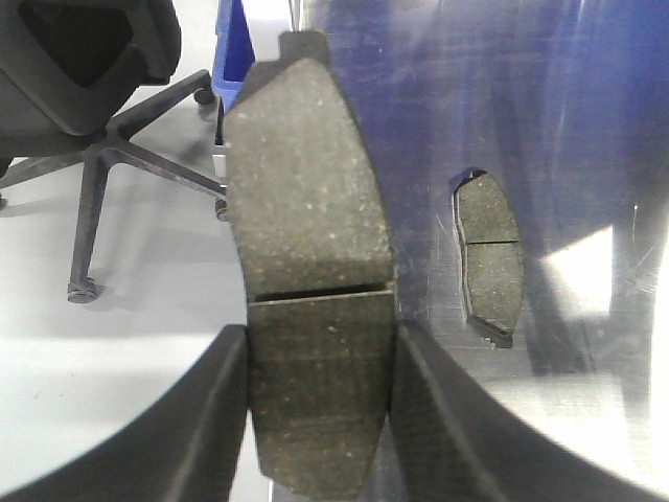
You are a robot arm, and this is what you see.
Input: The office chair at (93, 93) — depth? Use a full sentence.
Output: Relative to the camera, the office chair at (93, 93) sits at a depth of 30.1 inches.
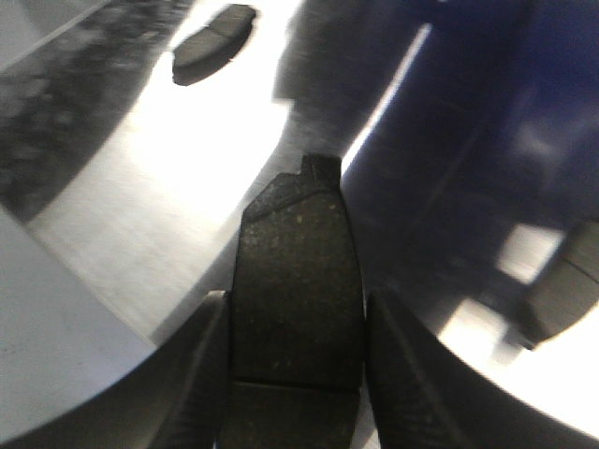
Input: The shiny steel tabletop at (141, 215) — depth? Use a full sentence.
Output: Relative to the camera, the shiny steel tabletop at (141, 215) sits at a depth of 12.9 inches.
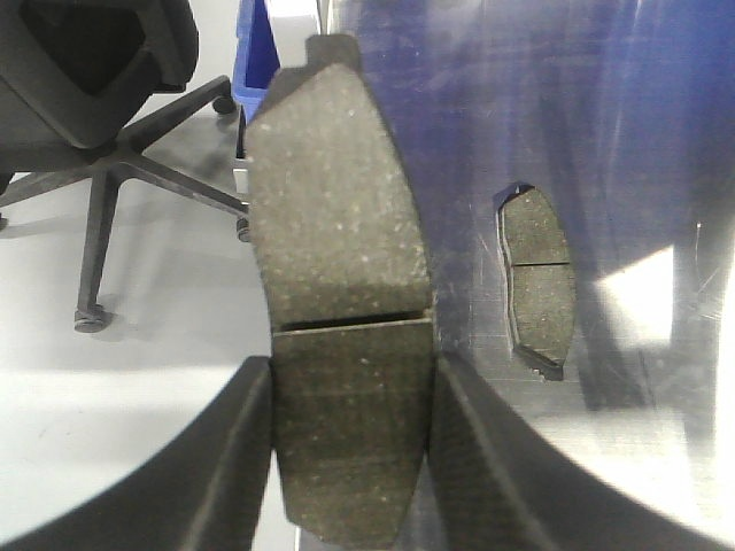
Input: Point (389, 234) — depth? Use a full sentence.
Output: Relative to the camera, point (389, 234) sits at a depth of 4.3 inches.
